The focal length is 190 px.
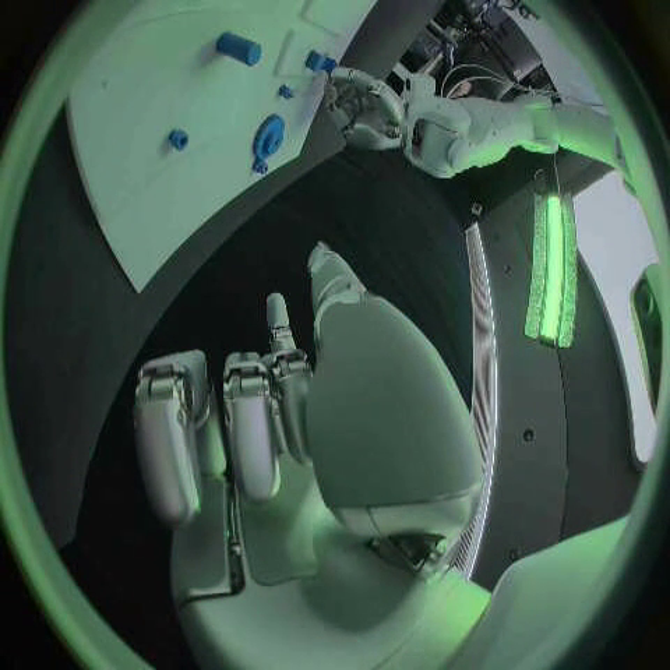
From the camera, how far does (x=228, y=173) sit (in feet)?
0.679

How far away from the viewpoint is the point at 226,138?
6.26 inches

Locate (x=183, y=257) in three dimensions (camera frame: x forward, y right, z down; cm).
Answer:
(23.5, -23.0, -9.7)

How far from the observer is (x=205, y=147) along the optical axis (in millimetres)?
141

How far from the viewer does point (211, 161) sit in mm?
163

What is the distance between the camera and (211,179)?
184 millimetres

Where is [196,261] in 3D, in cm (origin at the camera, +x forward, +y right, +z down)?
(27.8, -23.8, -10.4)

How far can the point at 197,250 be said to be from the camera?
264 millimetres

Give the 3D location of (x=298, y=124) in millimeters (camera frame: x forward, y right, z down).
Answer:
(266, -59, -313)

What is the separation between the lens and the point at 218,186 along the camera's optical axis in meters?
0.206

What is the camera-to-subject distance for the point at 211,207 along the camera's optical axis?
0.221m

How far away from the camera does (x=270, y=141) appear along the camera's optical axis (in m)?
0.216
